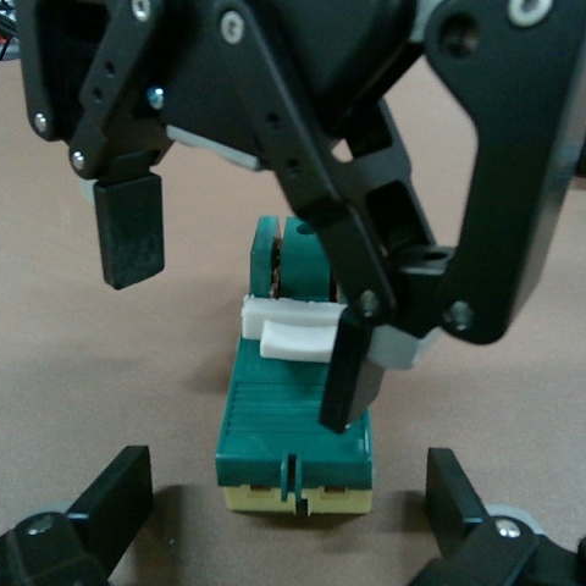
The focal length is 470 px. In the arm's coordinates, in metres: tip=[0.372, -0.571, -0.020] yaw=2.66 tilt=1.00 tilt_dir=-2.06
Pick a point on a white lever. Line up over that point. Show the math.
White lever: at (294, 331)
Spot straight below the gripper: (287, 477)
Offset right in the image ≈ 0.004 m
Offset up in the image ≈ 0.016 m
Image right, in the arm's axes = (cos(yaw), sin(yaw)) = (cos(2.66), sin(2.66)) = (-0.886, 0.463)
Image up, in the arm's axes = (-sin(yaw), cos(yaw)) = (-0.463, -0.886)
Move = offset right * image right + offset up * image up = 0.004 * (-0.886, 0.463) + 0.016 * (-0.463, -0.886) = (-0.011, -0.012) m
Goal = tip + move = (0.372, -0.571) + (-0.011, -0.012) = (0.361, -0.583) m
Distance to move = sqrt((-0.011)^2 + (-0.012)^2) = 0.016 m
Lined up to begin with (within 0.02 m)? 0.016 < 0.02, so yes
